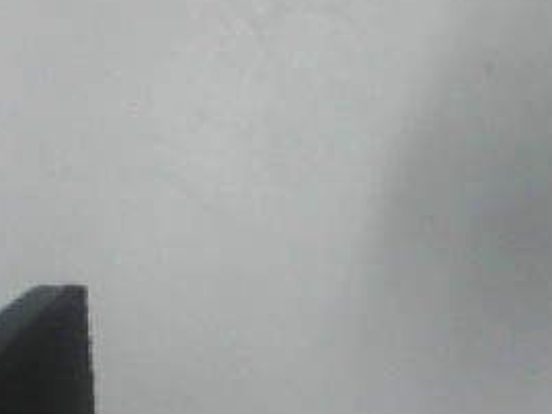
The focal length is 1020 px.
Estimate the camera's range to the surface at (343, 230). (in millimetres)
215
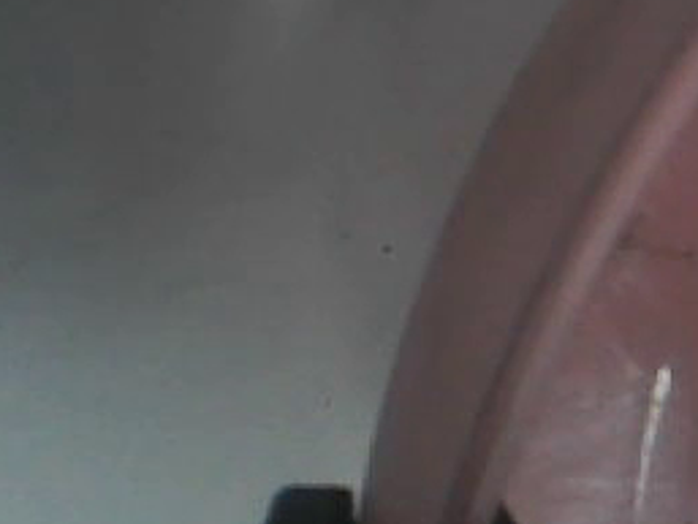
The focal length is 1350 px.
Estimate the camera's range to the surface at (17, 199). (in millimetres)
177
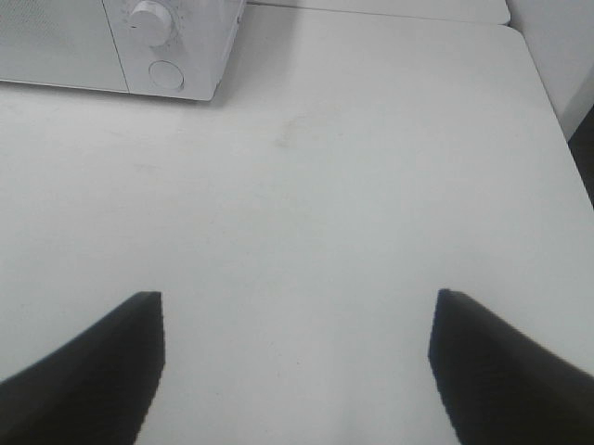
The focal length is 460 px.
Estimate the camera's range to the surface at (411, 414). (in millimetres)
336
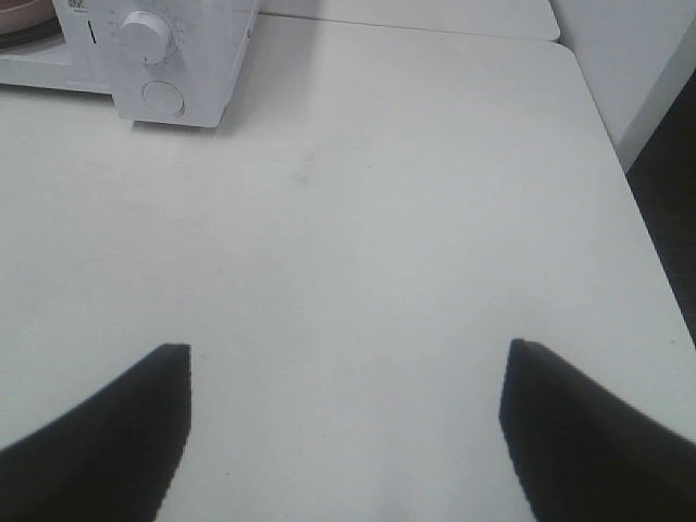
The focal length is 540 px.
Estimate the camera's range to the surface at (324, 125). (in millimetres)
557
